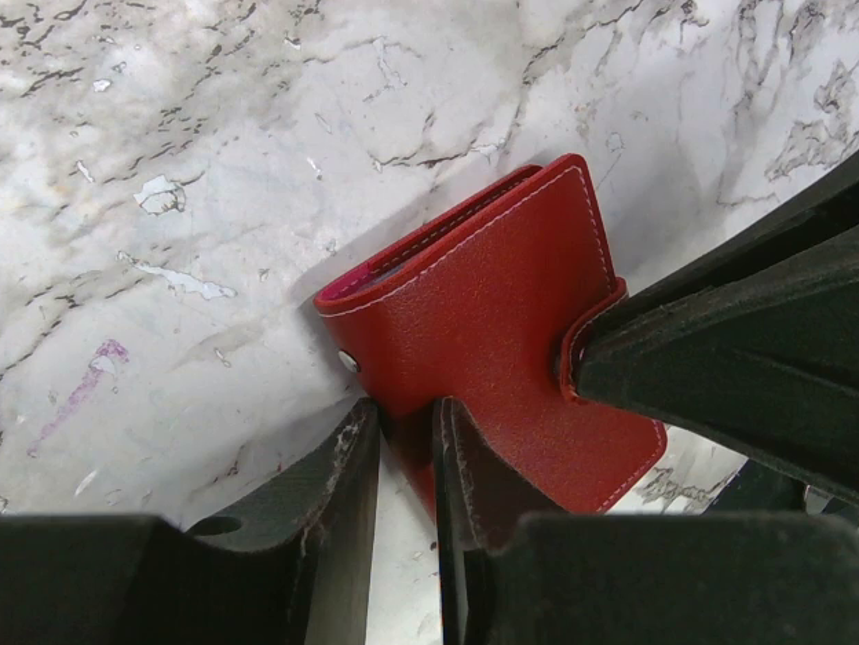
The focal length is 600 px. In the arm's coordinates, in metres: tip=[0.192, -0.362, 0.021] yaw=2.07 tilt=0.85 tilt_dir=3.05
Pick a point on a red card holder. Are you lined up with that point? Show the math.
Red card holder: at (460, 314)
Where the gripper would land, going straight down: (410, 412)
Gap right in the picture ≈ 0.009 m
Gap up in the picture ≈ 0.025 m
Picture right, in the arm's axes = (cos(yaw), sin(yaw)) = (cos(2.07), sin(2.07)) = (-0.479, 0.878)
Picture up, in the arm's axes = (-sin(yaw), cos(yaw)) = (-0.878, -0.479)
Move = gap right · picture right + gap up · picture up = 0.009 · (-0.479, 0.878) + 0.025 · (-0.878, -0.479) = (-0.026, -0.004) m
Goal = tip + move = (0.192, -0.362) + (-0.026, -0.004) = (0.166, -0.366) m
Length of the move = √((-0.026)² + (-0.004)²) = 0.026 m
Lined up (within 0.02 m)? 0.026 ≥ 0.02, so no
